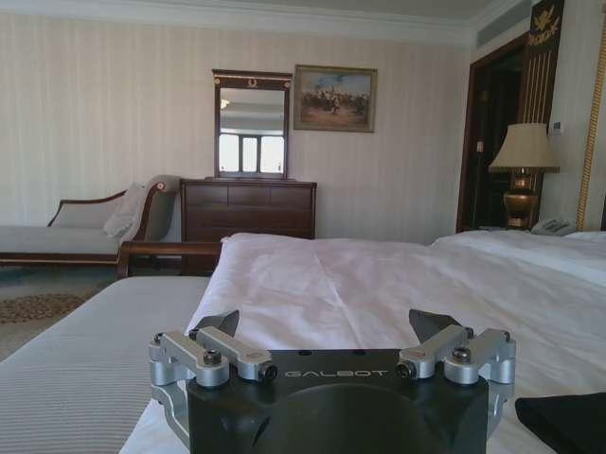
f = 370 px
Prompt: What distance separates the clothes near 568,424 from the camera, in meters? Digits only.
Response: 0.42

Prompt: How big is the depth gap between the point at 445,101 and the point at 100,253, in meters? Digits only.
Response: 0.85

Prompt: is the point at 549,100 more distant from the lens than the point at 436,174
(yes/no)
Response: No.

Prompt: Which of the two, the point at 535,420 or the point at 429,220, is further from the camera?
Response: point at 429,220

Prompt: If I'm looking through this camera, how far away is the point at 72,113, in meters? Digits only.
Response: 3.38

